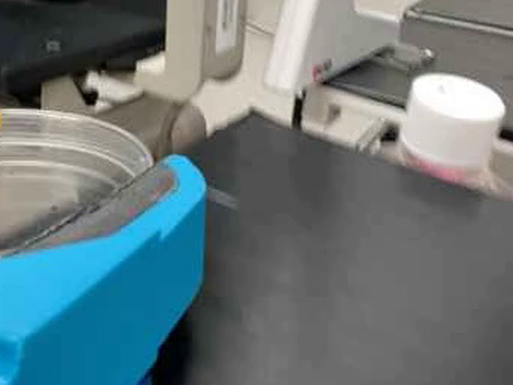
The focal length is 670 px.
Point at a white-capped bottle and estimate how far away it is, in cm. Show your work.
Location: (454, 126)
Edges: (403, 117), (496, 138)
Apparent size = sqrt((496 - 403)^2 + (138 - 117)^2) = 95 px
True size ≈ 3.8 cm
Distance = focal length * true size / apparent size = 670 * 3.8 / 95 = 26.8 cm
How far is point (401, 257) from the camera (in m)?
0.21
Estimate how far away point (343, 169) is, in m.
0.27
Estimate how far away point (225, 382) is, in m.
0.15
